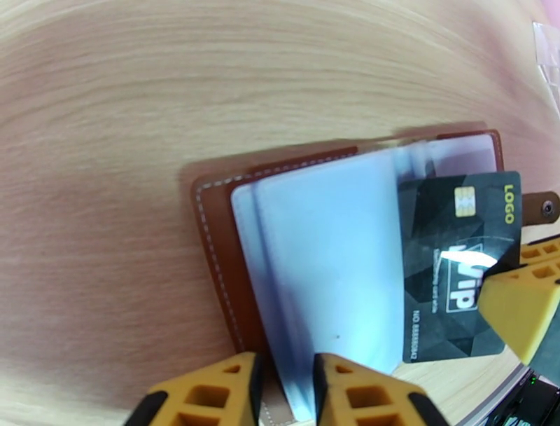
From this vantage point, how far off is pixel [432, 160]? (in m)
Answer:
0.109
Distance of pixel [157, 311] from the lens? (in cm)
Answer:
8.4
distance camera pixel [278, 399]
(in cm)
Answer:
10.0
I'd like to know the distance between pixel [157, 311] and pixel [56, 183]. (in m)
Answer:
0.052
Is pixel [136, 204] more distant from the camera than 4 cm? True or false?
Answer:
True
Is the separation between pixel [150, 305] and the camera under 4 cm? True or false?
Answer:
False
